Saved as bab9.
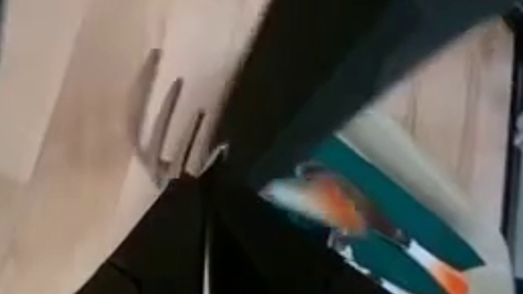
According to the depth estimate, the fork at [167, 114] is 322 mm from the camera.
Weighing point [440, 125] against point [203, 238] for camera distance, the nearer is point [203, 238].
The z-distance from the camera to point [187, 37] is 335 mm.
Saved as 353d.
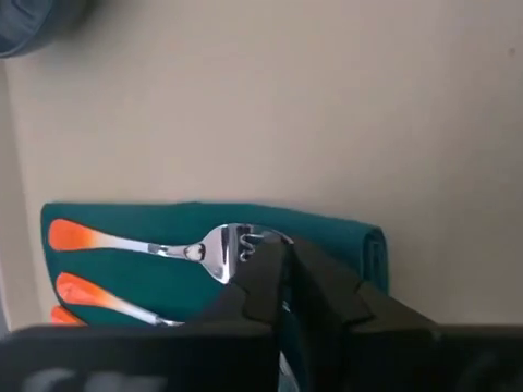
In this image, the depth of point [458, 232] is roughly 97 mm.
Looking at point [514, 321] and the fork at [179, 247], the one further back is the fork at [179, 247].
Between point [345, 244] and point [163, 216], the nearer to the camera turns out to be point [345, 244].
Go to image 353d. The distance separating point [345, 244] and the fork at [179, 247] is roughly 79 mm.
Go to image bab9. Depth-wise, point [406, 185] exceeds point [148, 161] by 158 mm.
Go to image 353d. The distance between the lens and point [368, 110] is 106 mm.
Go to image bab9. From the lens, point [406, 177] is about 468 mm away.
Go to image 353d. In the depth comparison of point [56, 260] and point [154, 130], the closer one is point [154, 130].
